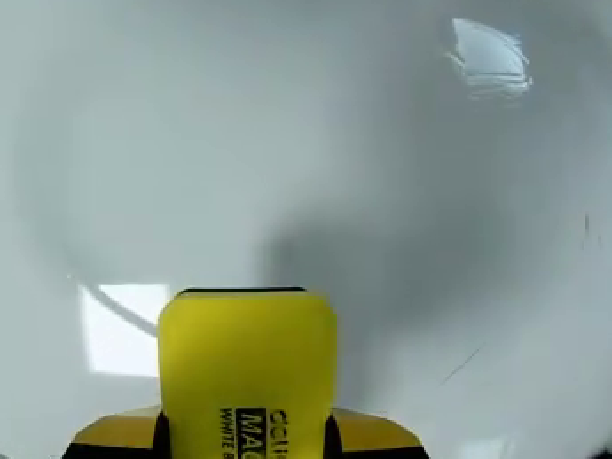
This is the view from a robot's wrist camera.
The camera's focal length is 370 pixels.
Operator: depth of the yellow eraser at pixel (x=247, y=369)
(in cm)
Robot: 8.8 centimeters.
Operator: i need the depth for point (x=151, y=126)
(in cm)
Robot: 17.7 centimeters.
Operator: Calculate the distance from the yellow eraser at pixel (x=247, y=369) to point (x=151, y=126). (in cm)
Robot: 14.1 centimeters.
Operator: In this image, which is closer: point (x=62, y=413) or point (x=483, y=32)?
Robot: Point (x=62, y=413).
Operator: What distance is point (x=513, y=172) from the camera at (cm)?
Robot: 19.6 centimeters.
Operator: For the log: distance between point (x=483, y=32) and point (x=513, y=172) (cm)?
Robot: 9.0 centimeters.
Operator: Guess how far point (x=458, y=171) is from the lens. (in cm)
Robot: 19.2 centimeters.
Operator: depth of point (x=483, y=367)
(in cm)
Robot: 19.3 centimeters.
